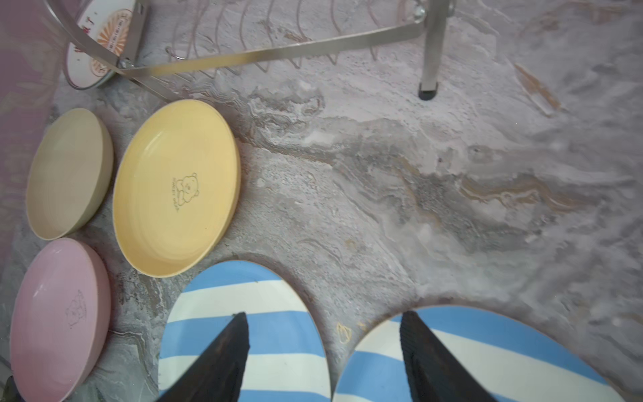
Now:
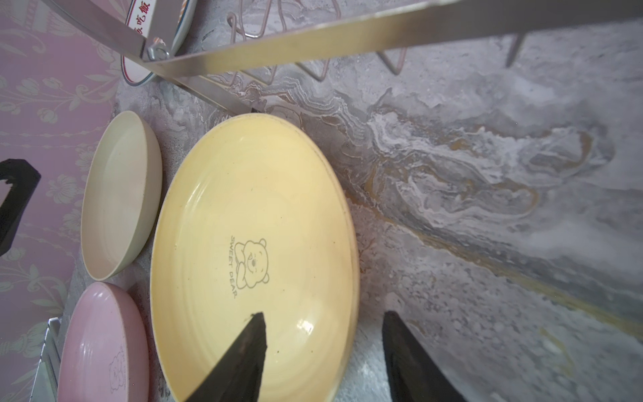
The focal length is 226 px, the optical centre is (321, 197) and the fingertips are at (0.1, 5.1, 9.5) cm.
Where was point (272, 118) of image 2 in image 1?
[198, 101]
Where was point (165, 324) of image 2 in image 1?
[127, 239]
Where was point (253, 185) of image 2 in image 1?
[186, 143]
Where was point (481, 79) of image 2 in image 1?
[290, 81]
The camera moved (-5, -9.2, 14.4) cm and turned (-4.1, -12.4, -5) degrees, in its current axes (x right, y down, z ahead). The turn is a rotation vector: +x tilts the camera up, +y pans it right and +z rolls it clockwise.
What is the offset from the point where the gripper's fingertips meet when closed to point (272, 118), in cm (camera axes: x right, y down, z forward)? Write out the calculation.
Same point in image 1: (198, 101)
Lens distortion: small, but non-square pixels can throw off triangulation
Estimated depth ≈ 14.8 cm
Right of the camera ≈ -3.2 cm
Down from the camera ≈ -4.8 cm
From the fingertips = (right, down, depth) - fingertips = (-3.2, -4.8, 14.8) - (0.1, 5.1, 9.5) = (-3.3, -9.9, 5.3) cm
Between the fingers? no
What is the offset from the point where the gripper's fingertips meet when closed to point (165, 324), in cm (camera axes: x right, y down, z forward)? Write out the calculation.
Same point in image 1: (127, 239)
Lens distortion: small
Without the rotation = (127, 239) rotated by (4.1, 12.4, 5) degrees = (199, 205)
Disparity in y = 205 - 324 = -119 px
Pixels from centre = 205 - 197 = 8 px
Depth = (focal length × move down - pixels from centre × move ahead) / disparity = (226 × (-9.2) - 8 × 14.4) / (-119) = (-2079.2 - 115.2) / (-119) = -2194.4 / (-119) = 18.4 cm
Right of the camera ≈ -12.7 cm
Down from the camera ≈ 9.7 cm
From the fingertips = (right, down, depth) - fingertips = (-12.7, 9.7, 18.4) - (0.1, 5.1, 9.5) = (-12.8, 4.6, 8.9) cm
Between the fingers? no
